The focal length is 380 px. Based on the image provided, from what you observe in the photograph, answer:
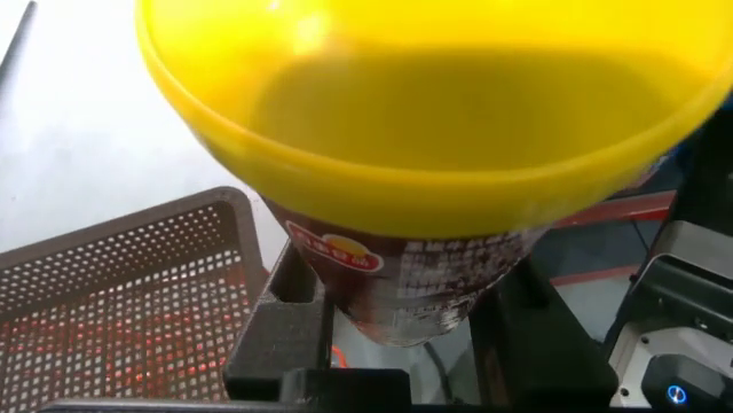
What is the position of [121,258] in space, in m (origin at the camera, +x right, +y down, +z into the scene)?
(-0.273, 0.053, 0.416)

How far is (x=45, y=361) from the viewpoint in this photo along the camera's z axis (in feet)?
1.32

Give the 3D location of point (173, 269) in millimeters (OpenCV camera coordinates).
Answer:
(-229, 68, 444)

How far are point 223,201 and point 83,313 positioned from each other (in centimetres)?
21.5

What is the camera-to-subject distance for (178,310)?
420mm

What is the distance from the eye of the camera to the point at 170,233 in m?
0.41

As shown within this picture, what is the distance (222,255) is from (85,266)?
14.4 cm

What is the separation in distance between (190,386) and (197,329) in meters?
0.06

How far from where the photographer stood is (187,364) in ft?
1.29

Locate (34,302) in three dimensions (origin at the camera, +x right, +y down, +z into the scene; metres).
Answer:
(-0.376, 0.103, 0.421)

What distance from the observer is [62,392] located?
0.39m

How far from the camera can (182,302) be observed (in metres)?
0.42

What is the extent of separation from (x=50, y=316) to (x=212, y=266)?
7.42 inches

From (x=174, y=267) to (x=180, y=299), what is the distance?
0.04 m

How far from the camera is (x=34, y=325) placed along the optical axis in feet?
1.38

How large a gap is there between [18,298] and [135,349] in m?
0.15

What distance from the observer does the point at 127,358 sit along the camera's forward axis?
1.307ft

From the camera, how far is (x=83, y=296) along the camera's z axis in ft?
1.42
